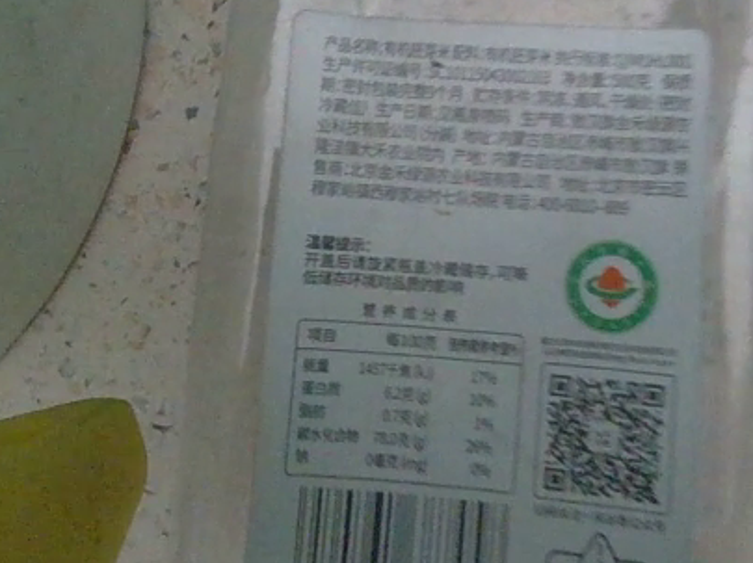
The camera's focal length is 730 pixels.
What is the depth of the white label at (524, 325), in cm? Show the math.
True size: about 5.9 cm
Edge pixels: (270, 313), (697, 334)
Apparent size = sqrt((697 - 270)^2 + (334 - 313)^2) = 428 px
Distance from the camera = focal length * true size / apparent size = 730 * 5.9 / 428 = 10.1 cm
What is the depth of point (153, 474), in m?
0.15
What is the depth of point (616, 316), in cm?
9.9
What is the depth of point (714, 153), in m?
0.10
